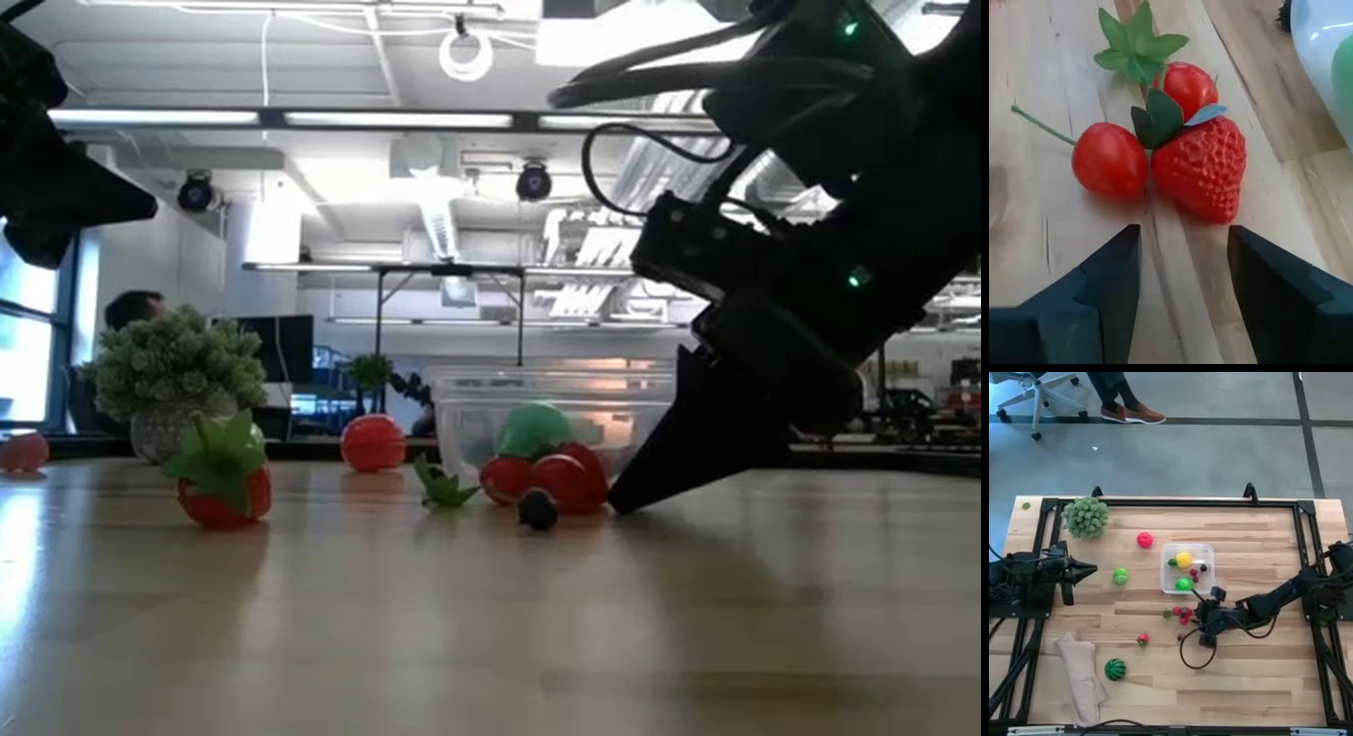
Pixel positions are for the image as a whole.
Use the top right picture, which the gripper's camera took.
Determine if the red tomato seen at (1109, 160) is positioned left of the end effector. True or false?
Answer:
true
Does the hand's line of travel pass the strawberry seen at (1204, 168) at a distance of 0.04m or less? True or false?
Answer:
true
